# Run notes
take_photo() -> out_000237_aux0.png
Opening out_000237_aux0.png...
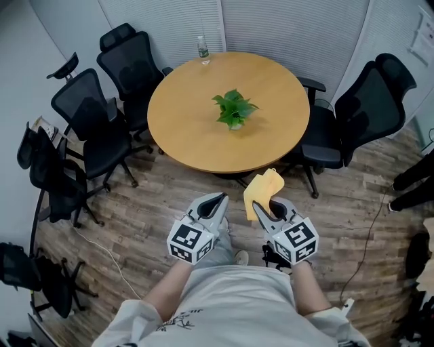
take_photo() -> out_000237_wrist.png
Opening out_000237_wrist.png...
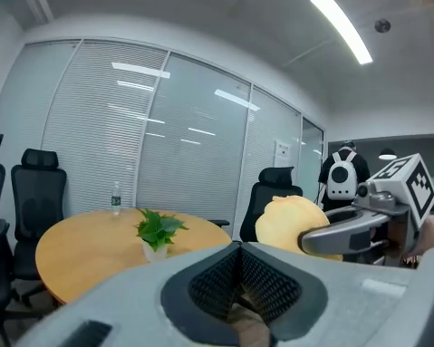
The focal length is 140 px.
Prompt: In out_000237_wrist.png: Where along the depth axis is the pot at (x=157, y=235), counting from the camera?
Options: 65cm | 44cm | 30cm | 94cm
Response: 44cm

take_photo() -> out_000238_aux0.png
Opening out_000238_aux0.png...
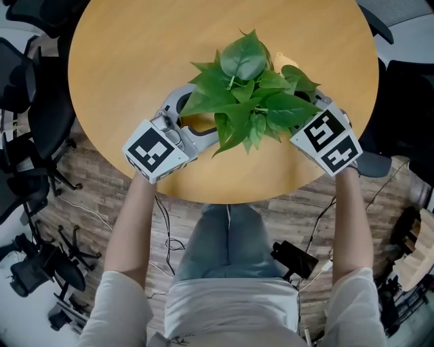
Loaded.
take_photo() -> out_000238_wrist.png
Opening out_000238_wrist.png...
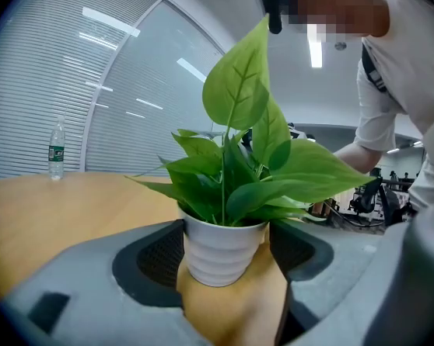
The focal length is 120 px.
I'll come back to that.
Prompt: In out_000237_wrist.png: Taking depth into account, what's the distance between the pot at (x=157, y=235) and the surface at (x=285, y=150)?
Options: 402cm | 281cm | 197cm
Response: 197cm

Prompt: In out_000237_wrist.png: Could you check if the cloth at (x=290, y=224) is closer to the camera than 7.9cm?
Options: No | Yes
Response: No

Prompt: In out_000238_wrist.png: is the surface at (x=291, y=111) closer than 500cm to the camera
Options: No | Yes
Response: Yes

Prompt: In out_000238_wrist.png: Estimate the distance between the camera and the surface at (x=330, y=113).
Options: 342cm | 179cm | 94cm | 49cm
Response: 179cm

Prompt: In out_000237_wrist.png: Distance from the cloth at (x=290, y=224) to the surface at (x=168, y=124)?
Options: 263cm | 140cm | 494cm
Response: 140cm

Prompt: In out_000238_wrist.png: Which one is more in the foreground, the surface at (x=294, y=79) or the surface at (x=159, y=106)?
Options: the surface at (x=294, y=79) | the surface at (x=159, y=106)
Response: the surface at (x=159, y=106)

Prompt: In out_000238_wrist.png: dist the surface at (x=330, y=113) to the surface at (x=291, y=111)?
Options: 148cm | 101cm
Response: 101cm

